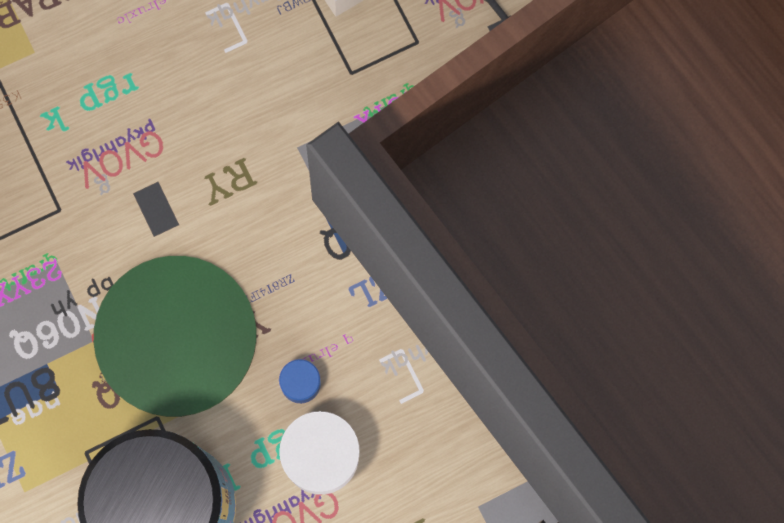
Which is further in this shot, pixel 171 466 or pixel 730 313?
pixel 171 466

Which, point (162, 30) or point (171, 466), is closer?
point (171, 466)

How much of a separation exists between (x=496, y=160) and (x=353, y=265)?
39.1cm

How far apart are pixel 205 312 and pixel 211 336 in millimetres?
15

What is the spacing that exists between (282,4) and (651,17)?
44.1 centimetres

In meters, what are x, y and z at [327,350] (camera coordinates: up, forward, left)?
(-0.054, 0.885, 0.039)

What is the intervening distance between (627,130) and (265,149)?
1.396 feet

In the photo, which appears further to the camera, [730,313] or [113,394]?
[113,394]

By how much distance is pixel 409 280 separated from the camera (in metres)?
0.433

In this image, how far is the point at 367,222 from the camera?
1.422ft

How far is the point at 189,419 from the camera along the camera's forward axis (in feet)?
2.872

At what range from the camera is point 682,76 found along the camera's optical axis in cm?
51.9

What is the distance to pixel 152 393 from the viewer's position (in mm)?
874

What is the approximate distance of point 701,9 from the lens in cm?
52.4

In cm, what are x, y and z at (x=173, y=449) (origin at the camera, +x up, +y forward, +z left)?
(-9.7, 76.3, 11.3)

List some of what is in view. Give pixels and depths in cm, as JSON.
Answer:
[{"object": "cylinder", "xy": [319, 453], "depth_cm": 82.9}]

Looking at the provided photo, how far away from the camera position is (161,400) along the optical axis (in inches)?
34.37

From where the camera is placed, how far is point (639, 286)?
50.4cm
